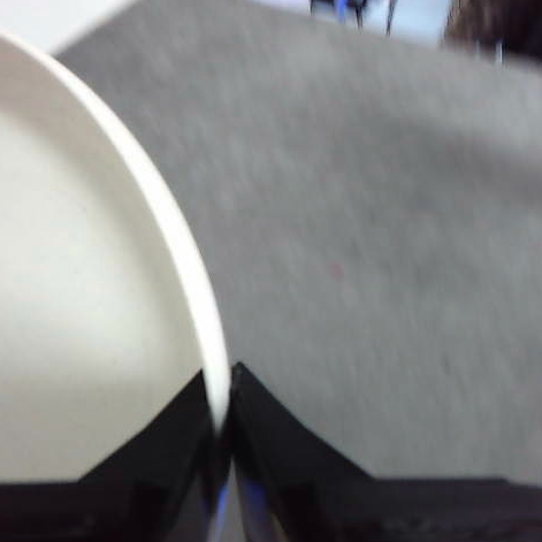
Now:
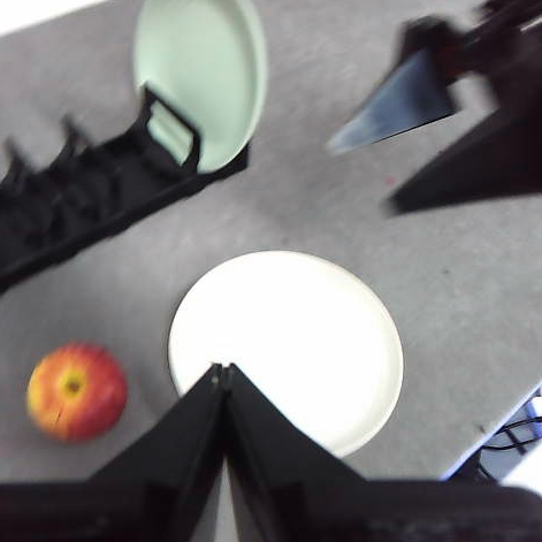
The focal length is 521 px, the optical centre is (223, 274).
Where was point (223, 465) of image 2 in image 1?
on the gripper
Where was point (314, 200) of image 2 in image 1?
[266, 329]
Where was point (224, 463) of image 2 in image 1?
on the gripper
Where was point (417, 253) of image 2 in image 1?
[406, 356]
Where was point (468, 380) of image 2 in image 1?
hidden
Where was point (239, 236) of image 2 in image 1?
hidden
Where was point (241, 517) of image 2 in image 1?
on the gripper
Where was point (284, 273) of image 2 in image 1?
hidden
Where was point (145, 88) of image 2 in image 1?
hidden
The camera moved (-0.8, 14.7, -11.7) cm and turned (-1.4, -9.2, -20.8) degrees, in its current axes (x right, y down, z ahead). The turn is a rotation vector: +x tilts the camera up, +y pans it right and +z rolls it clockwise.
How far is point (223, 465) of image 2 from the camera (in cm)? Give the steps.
Match in image 1: it moves with the camera, so can't triangulate
Depth ≈ 11.7 cm
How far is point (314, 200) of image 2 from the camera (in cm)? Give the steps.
Match in image 1: (266, 329)
Lens distortion: small
Without the rotation = (266, 329) rotated by (1.4, 9.2, 20.8) degrees = (329, 345)
Parallax in y = 345 - 200 = 145 px
Pixels from centre = 345 - 274 = 71 px
Depth = (focal length × move down - pixels from centre × move ahead) / parallax = (521 × 14.7 - 71 × (-11.7)) / 145 = (7658.7 - (-830.7)) / 145 = 8489.4 / 145 = 58.5 cm
